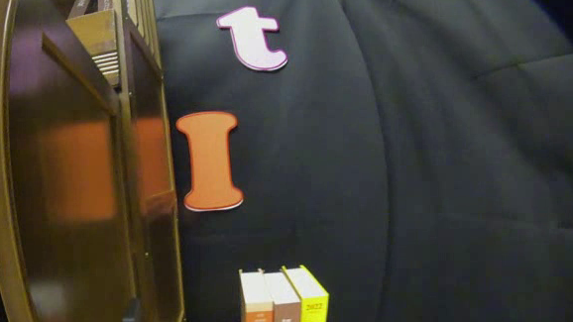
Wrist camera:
1. Which has more distance from the camera: point (286, 169) or point (19, 83)?
point (286, 169)
2. So how far away from us is point (14, 312) in this picture? A rough figure will do.
7 centimetres
3. Please verify whether the lens is less than 37 centimetres from point (114, 14).
yes
